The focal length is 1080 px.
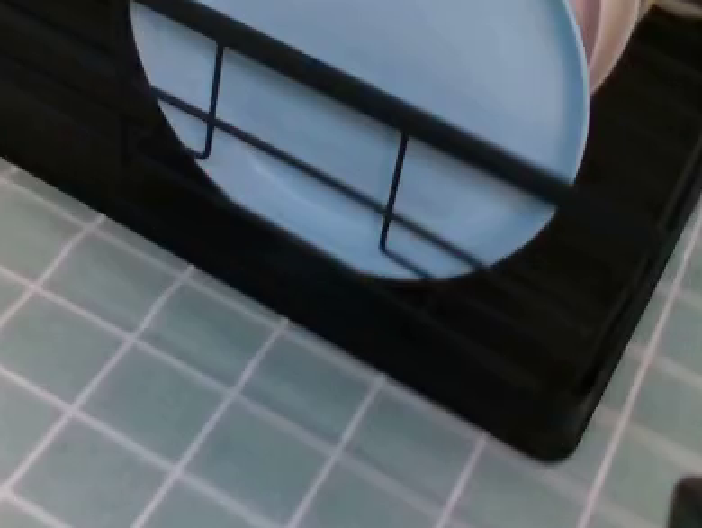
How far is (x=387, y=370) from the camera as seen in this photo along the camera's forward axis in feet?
1.47

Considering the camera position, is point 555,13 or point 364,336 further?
point 364,336

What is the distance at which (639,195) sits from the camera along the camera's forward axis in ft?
1.72

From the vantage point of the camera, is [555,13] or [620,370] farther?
[620,370]

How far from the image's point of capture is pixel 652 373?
479mm

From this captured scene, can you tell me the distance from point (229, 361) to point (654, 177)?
23.1 cm

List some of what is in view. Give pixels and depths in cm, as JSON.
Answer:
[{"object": "blue plate", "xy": [353, 8], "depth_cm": 38.7}]

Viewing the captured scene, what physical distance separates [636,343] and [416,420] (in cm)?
11.4

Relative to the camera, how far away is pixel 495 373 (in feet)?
1.42

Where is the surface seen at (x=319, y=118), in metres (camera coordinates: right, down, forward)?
(-0.012, -0.055, 0.411)

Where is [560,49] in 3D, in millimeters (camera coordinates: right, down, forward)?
(70, -72, 366)

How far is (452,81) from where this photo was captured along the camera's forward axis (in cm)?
38.7

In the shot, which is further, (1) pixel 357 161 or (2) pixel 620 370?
(2) pixel 620 370

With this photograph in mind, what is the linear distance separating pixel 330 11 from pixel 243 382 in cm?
15.0

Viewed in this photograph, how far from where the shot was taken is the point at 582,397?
0.42 meters

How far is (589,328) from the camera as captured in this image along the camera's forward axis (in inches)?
18.32

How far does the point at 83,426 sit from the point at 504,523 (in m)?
0.17

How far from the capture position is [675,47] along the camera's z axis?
1.976 feet
